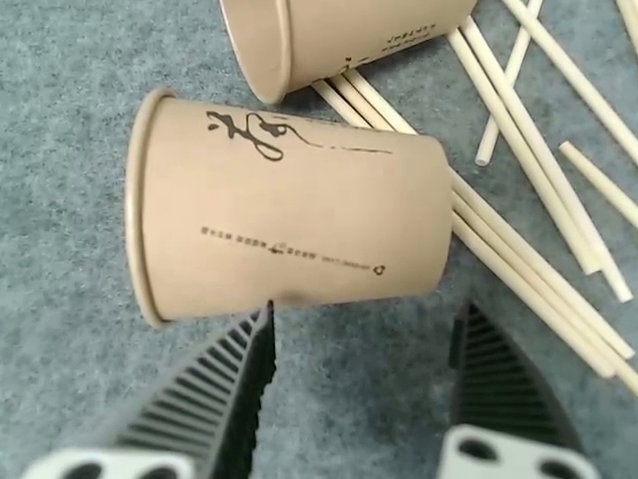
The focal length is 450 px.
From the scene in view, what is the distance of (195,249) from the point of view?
4.69 inches

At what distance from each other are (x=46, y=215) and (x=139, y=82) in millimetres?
71

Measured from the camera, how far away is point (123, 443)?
0.076 metres

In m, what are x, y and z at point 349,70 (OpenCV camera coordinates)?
(0.013, -0.073, 0.196)

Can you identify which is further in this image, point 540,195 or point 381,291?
point 540,195

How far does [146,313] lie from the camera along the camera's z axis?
0.418 ft

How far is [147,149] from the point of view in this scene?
0.117 meters

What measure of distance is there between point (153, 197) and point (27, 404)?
11.2cm

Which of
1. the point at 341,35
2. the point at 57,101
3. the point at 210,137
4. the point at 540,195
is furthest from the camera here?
the point at 57,101

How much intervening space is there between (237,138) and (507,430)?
0.307ft

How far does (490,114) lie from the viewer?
193mm

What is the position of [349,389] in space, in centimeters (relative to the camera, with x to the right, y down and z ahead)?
(1.1, 5.4, 16.4)

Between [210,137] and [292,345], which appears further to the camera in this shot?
[292,345]

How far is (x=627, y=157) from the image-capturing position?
0.607 ft

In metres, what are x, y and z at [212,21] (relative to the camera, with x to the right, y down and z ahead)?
(-0.050, -0.102, 0.214)

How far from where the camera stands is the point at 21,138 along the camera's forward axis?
0.662 feet

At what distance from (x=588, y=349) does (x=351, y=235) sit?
0.103m

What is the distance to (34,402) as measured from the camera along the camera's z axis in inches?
6.65

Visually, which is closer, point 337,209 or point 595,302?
point 337,209

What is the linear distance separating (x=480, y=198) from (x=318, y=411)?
0.102 metres

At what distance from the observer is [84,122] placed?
20.2 centimetres

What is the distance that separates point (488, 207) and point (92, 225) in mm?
161

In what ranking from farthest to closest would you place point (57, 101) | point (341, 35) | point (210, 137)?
point (57, 101) > point (341, 35) > point (210, 137)
